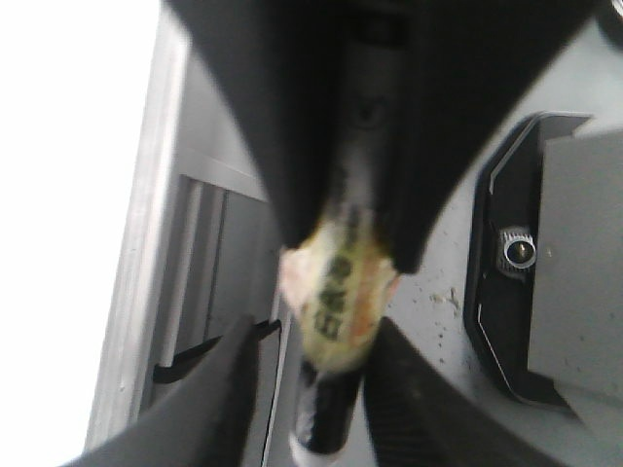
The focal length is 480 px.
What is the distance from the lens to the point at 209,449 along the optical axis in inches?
3.22

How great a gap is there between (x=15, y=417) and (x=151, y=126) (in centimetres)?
14.9

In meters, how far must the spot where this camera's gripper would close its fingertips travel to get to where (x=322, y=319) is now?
0.021

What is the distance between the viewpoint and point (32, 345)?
22.2 centimetres

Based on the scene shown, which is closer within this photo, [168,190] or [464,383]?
[168,190]

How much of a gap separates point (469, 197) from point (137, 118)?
0.889m

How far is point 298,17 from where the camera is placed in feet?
0.198

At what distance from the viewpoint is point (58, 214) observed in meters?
0.225

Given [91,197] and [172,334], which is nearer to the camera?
[91,197]

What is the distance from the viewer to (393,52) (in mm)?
72

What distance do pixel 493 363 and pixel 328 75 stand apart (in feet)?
3.064

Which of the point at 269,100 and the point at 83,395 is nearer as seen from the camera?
the point at 269,100

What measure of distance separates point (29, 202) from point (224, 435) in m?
0.173

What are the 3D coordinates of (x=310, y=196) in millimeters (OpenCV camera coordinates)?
(0, -3, 81)

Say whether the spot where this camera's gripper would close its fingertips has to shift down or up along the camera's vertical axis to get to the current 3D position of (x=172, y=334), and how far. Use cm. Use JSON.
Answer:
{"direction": "down", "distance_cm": 5.9}

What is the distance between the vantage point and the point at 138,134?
0.798 feet

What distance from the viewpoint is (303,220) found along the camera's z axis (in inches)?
3.36

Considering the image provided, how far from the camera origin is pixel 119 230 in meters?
0.241

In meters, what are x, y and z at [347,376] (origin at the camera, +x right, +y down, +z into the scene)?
(0.008, 0.036, 0.107)

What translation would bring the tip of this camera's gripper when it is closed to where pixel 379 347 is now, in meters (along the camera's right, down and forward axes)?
(0.015, -0.004, -0.010)

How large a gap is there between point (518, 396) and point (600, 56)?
0.709 metres

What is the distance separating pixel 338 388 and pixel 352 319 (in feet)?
0.069

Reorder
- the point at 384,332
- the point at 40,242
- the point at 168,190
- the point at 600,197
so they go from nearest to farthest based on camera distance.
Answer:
the point at 384,332 < the point at 40,242 < the point at 168,190 < the point at 600,197

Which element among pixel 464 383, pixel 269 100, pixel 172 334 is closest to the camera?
pixel 269 100

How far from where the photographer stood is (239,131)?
73 millimetres

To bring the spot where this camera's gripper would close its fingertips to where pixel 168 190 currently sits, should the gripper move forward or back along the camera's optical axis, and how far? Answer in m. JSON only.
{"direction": "forward", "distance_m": 0.135}

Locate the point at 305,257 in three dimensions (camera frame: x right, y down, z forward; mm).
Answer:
(-1, 9, 97)
